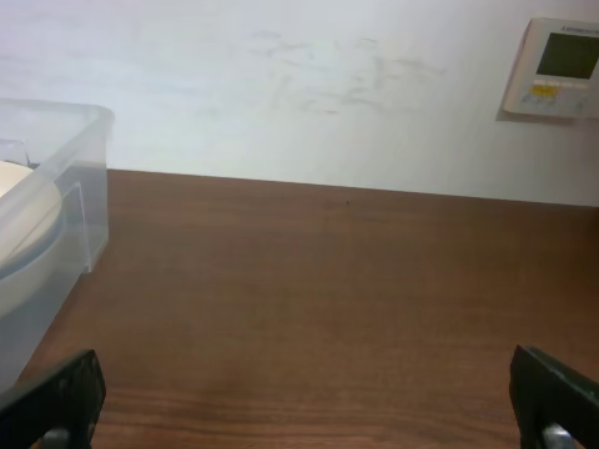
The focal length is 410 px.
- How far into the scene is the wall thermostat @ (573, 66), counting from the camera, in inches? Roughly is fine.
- About 22 inches from the camera.
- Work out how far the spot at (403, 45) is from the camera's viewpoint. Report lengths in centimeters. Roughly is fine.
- 55 centimeters.
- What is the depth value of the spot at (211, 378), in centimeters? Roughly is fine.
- That's 30 centimeters.
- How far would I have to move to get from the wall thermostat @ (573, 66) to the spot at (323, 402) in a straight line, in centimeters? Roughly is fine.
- Somewhere around 58 centimeters.
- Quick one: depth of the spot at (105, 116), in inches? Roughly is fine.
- Looks like 15 inches.
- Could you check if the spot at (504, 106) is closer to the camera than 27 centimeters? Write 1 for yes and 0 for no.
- 0
